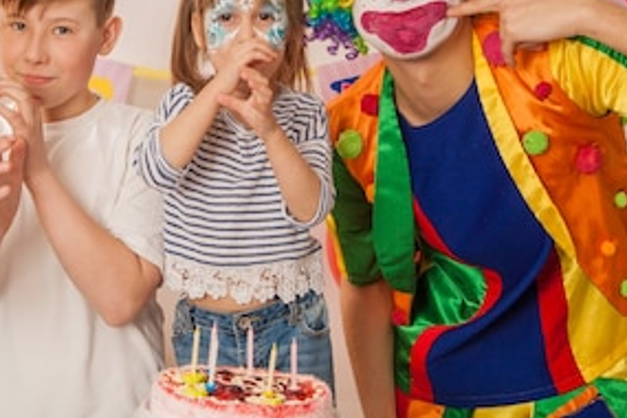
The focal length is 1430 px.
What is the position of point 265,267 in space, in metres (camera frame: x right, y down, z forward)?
(-0.08, 0.10, 2.36)

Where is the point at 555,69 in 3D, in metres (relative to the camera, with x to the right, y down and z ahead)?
(0.40, -0.23, 2.43)

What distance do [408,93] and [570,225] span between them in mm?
353

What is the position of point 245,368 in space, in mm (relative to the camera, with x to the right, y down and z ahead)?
(-109, 252, 2275)

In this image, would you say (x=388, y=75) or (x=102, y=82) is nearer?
(x=388, y=75)

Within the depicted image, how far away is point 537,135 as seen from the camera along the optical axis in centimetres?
240

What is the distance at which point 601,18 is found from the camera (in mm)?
2301

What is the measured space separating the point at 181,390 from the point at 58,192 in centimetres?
51

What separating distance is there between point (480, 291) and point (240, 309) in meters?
0.45

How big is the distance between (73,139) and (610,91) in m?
0.90

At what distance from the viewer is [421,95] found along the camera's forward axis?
248 centimetres

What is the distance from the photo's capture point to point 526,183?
2422 millimetres

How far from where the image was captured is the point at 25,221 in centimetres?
243

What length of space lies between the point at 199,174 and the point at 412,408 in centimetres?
58

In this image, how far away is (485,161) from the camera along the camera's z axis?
2.45 meters

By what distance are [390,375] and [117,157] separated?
0.64 m

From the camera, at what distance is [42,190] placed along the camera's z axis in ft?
7.41

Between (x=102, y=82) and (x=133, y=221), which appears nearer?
(x=133, y=221)

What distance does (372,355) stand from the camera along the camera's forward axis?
2.62 m

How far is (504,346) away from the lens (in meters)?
2.50
